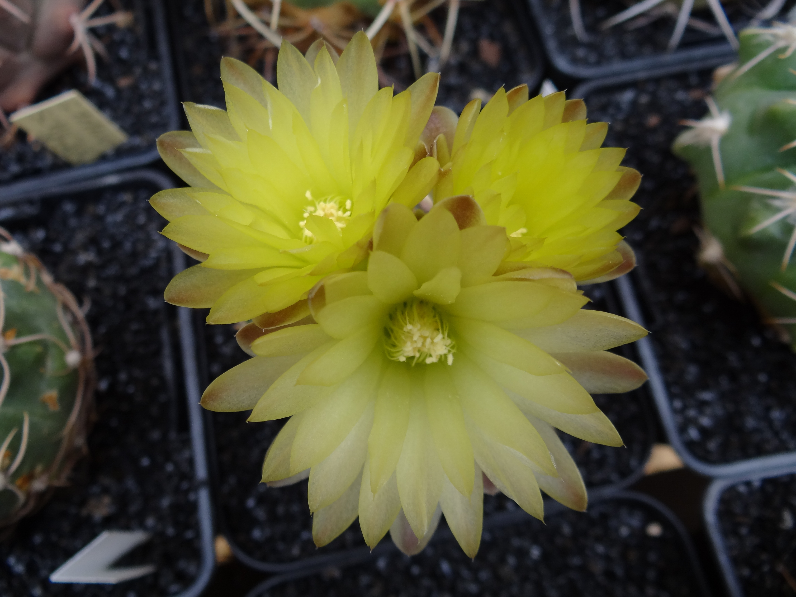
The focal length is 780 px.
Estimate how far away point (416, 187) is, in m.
0.101
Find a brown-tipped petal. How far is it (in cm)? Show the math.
Pixel: (584, 333)
Opposite edges: (517, 334), (643, 328)
Apparent span = sqrt((643 - 517)**2 + (334 - 328)**2) = 126 px
True span ~ 1.7 cm
Distance from the camera = focal length * true span / apparent span = 780 * 1.7 / 126 = 10.5 cm
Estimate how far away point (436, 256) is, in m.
0.099
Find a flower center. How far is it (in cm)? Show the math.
Pixel: (418, 334)
Opposite edges: (389, 319), (452, 353)
Apparent span = sqrt((452 - 389)**2 + (353 - 319)**2) = 72 px
True span ~ 1.0 cm
Distance from the camera = focal length * true span / apparent span = 780 * 1.0 / 72 = 10.8 cm
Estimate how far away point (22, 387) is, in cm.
14.6
